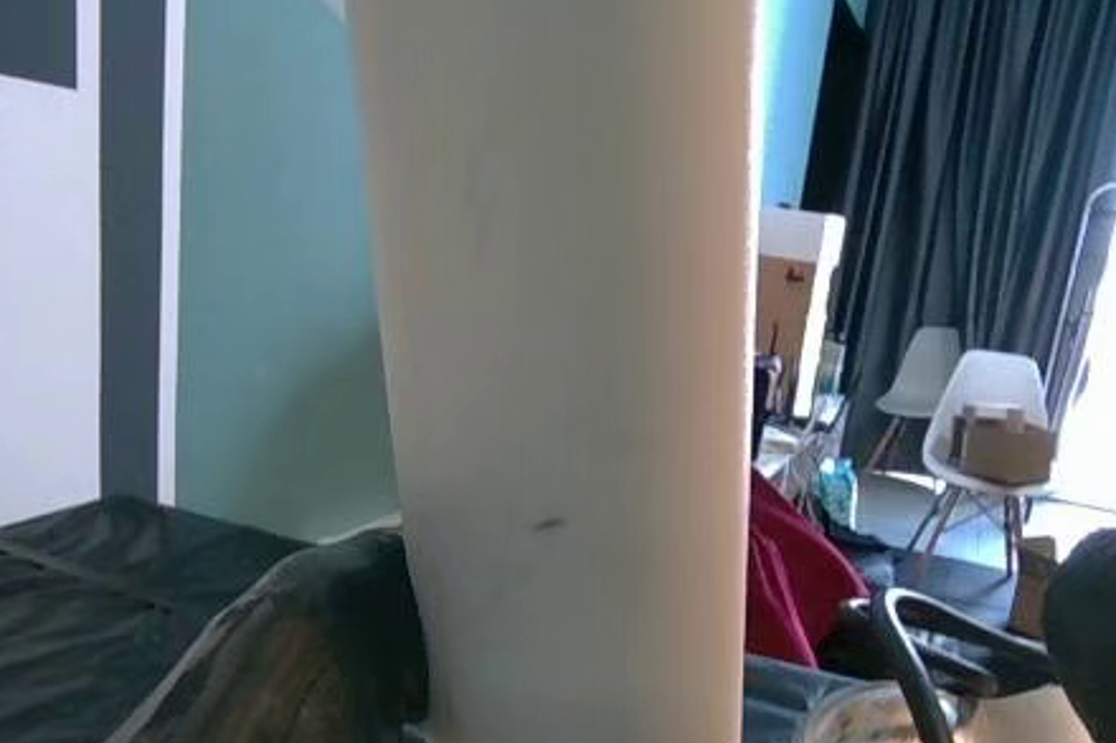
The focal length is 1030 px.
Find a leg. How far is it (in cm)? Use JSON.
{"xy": [564, 447], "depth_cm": 7.7}
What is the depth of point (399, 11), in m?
0.07
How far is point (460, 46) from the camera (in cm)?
6.8
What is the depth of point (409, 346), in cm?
7.9
